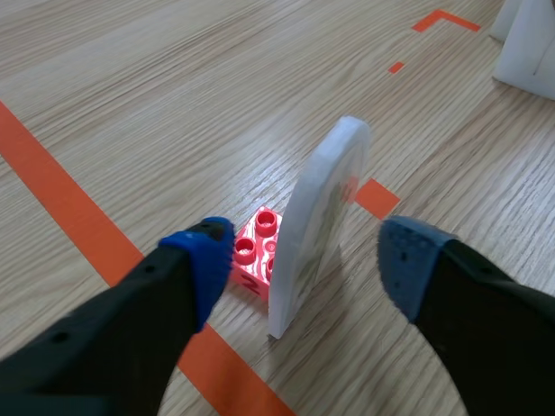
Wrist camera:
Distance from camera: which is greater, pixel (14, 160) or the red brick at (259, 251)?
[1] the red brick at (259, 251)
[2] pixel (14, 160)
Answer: 2
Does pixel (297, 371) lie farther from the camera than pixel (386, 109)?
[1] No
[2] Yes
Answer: 1
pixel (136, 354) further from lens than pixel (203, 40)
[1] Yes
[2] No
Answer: 2
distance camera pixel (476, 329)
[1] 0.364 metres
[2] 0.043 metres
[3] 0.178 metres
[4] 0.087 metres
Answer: 4
